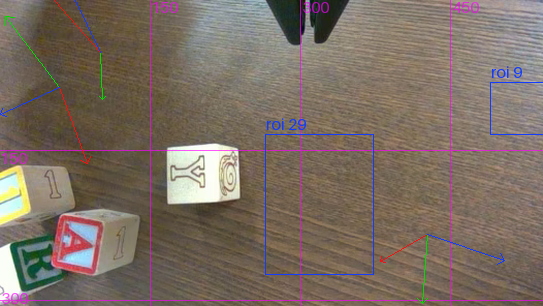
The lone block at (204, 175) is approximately 3.9 centimetres in width.
